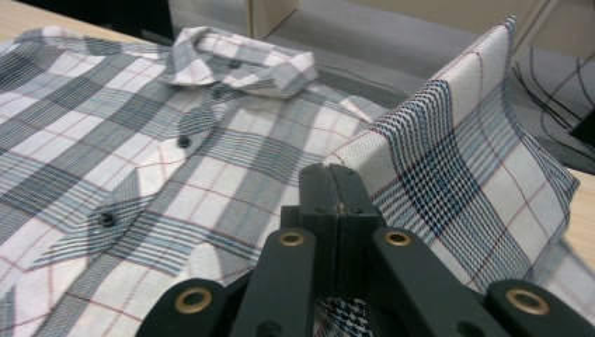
Say the depth of the surface at [511, 225]. No need to be exact.

0.19 m

Where along the depth axis is the surface at [571, 156], counting from the camera? No need to be exact.

1.27 m

depth check: the surface at [96, 91] vs the surface at [431, 58], which is farther

The surface at [431, 58]

Please verify whether the lens is less than 0.4 m from the surface at [496, 195].

Yes

How far from the camera would you say the surface at [65, 285] is? No need to be exact.

0.17 m

